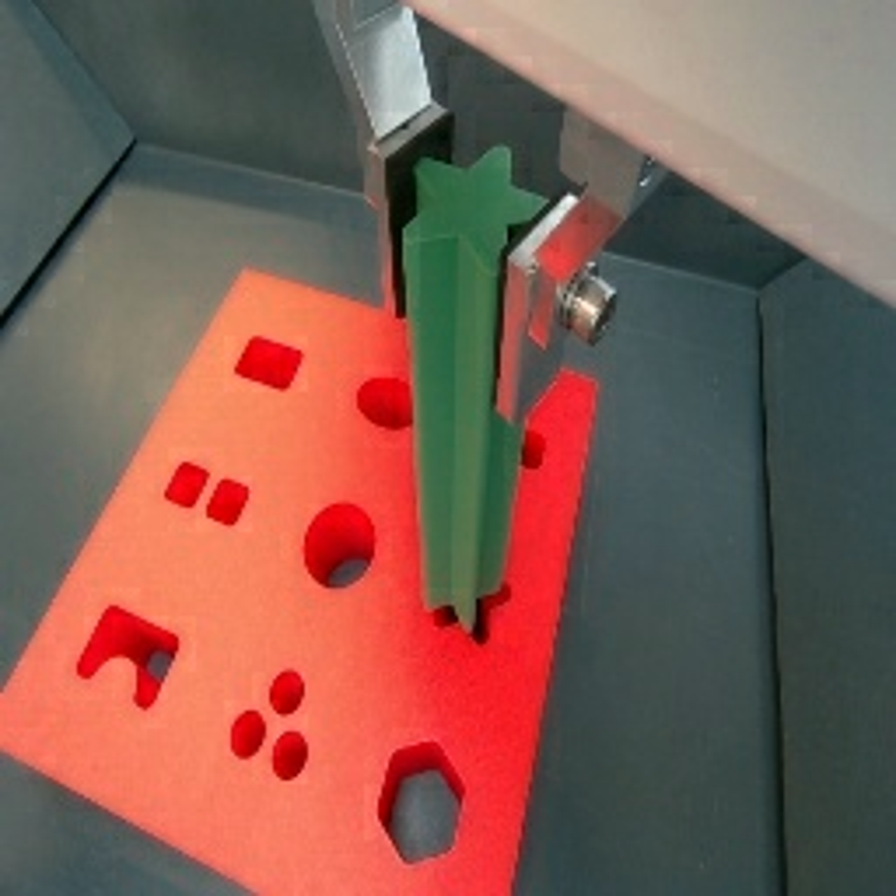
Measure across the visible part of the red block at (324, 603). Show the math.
Actual size ≈ 22.9 cm
Endpoints: (95, 527), (547, 678)
Apparent size = sqrt((547 - 95)^2 + (678 - 527)^2) = 477 px
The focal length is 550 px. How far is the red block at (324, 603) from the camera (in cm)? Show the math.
Depth = focal length * actual size / apparent size = 550 * 22.9 / 477 = 26.4 cm
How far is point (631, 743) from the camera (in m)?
0.278
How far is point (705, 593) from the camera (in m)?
0.312
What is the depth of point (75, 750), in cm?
23.1
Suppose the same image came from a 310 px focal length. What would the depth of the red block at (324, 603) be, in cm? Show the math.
Depth = focal length * actual size / apparent size = 310 * 22.9 / 477 = 14.9 cm
